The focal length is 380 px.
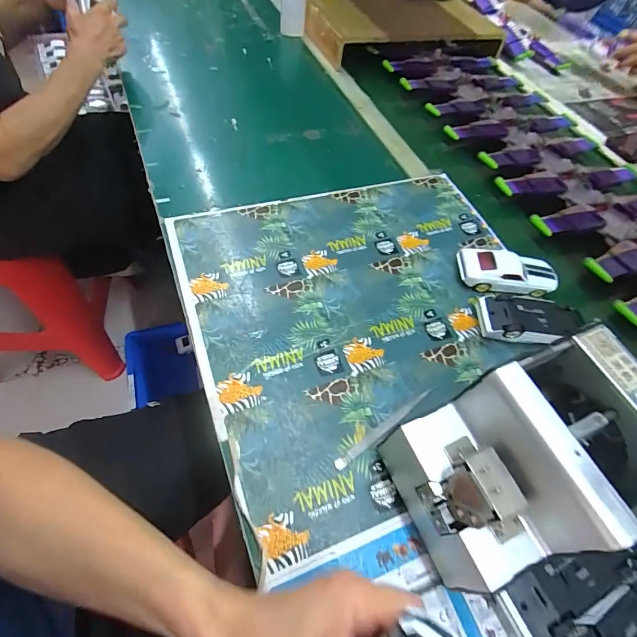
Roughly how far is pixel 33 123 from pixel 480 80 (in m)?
0.834

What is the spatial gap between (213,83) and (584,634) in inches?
37.05

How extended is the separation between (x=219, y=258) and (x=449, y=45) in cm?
76.7

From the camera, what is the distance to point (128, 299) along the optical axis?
1282 millimetres

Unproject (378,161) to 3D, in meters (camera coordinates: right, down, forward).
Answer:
(0.102, -0.267, 0.636)

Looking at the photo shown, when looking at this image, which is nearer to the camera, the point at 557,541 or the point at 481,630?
the point at 557,541

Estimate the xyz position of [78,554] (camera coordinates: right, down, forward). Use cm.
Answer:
(-16.5, 16.2, 26.0)

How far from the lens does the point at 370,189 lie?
59.3 centimetres

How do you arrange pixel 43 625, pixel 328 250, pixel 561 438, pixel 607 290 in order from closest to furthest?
pixel 561 438
pixel 43 625
pixel 328 250
pixel 607 290

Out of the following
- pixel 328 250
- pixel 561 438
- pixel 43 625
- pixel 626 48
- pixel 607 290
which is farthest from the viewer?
pixel 626 48

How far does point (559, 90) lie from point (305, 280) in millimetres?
838

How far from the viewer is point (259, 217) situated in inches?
21.04

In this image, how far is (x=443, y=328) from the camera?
467mm

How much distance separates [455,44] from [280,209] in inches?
25.92

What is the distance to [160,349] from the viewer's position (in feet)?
3.819

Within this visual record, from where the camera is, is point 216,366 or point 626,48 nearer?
point 216,366

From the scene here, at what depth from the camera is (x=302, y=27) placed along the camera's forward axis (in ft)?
2.751

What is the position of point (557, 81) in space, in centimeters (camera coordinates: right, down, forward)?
(57.2, -56.8, 89.5)

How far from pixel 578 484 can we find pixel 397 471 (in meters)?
0.156

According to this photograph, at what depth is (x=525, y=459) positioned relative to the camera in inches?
11.13

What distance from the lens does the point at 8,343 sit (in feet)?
3.118

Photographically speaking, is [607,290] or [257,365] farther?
[607,290]

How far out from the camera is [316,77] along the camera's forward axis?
0.779 meters
